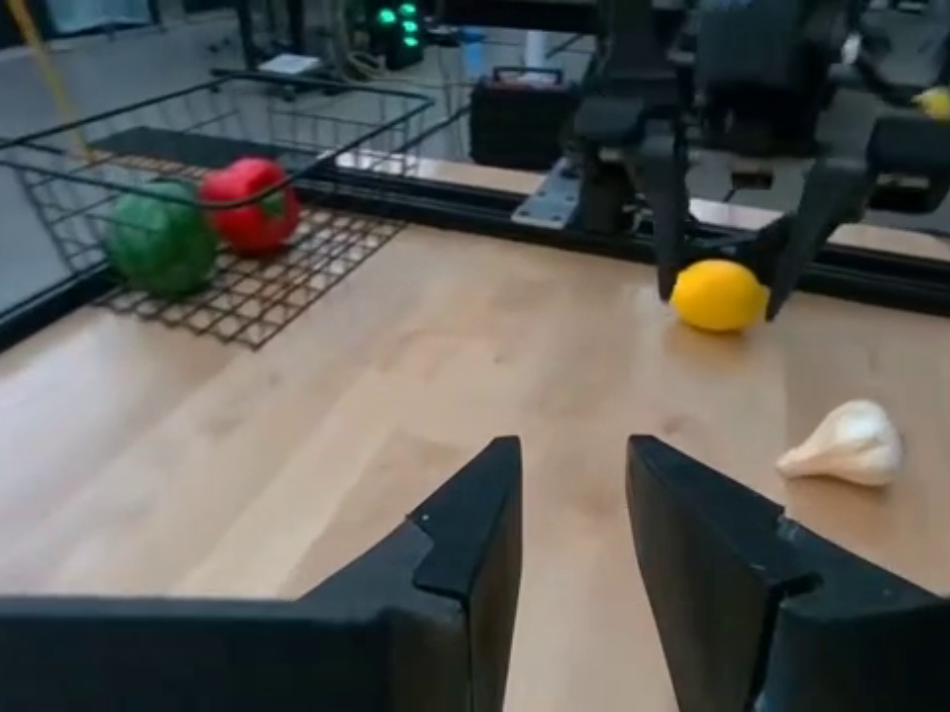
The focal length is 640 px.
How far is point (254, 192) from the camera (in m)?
0.548
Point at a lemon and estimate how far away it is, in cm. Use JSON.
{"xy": [719, 297], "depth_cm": 48.1}
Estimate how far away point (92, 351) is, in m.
0.461
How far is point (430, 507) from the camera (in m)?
0.079
